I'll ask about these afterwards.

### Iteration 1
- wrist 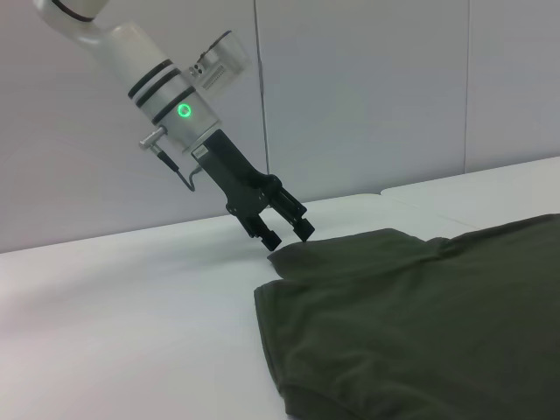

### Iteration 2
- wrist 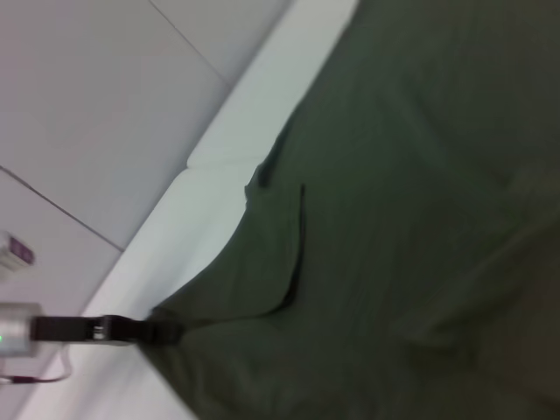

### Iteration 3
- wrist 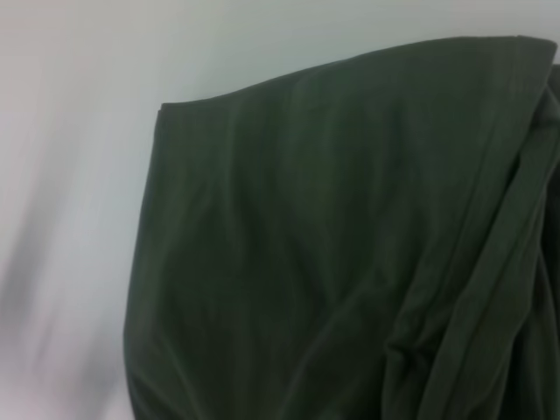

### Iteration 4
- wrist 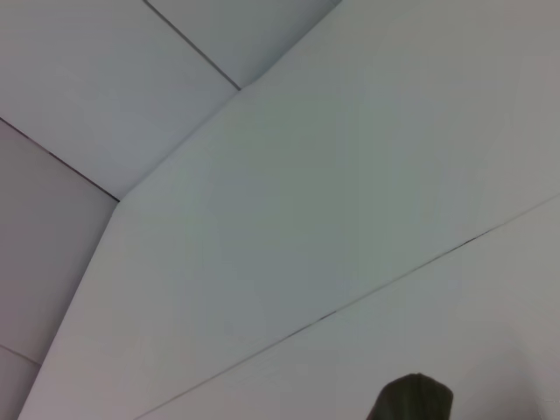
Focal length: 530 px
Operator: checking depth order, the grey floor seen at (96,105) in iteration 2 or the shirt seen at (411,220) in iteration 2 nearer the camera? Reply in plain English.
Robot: Measured from the camera, the closer of the grey floor seen at (96,105) in iteration 2 and the shirt seen at (411,220) in iteration 2 is the shirt.
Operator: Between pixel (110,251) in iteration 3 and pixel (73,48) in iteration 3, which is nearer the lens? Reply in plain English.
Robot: Pixel (73,48) in iteration 3 and pixel (110,251) in iteration 3 differ in depth, and the closer of them is pixel (110,251) in iteration 3.
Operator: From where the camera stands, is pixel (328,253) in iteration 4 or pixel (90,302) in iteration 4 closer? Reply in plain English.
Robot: Of pixel (328,253) in iteration 4 and pixel (90,302) in iteration 4, nearest the camera position is pixel (328,253) in iteration 4.
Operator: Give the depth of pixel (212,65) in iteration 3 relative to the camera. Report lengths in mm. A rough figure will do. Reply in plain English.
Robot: Seen from the camera, pixel (212,65) in iteration 3 lies at a depth of 388 mm.
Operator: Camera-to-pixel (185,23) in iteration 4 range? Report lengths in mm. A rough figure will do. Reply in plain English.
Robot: The depth of pixel (185,23) in iteration 4 is 845 mm.
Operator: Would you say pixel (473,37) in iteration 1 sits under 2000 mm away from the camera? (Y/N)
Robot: Y
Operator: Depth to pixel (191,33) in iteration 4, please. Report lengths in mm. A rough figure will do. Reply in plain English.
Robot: The z-distance from the camera to pixel (191,33) in iteration 4 is 856 mm.
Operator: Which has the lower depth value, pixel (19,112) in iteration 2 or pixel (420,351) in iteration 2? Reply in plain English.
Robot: Measured from the camera, the closer of pixel (19,112) in iteration 2 and pixel (420,351) in iteration 2 is pixel (420,351) in iteration 2.
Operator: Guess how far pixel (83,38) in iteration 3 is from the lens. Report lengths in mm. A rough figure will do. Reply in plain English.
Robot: Measured from the camera, pixel (83,38) in iteration 3 is 483 mm away.
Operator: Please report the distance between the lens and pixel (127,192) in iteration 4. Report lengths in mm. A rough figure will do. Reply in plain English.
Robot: Pixel (127,192) in iteration 4 has a depth from the camera of 1103 mm.
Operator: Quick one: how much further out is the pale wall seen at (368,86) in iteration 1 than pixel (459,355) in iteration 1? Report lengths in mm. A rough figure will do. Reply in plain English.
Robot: The pale wall seen at (368,86) in iteration 1 is farther from the camera than pixel (459,355) in iteration 1 by 480 mm.
